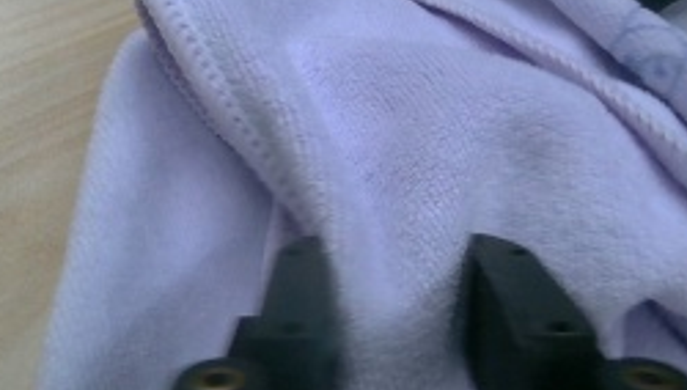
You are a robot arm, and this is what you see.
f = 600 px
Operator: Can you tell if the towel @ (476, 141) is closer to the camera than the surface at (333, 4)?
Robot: yes
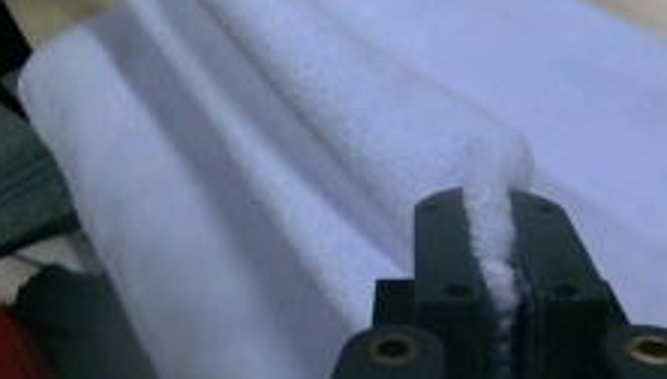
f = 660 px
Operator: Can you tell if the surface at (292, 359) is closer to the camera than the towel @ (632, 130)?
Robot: yes
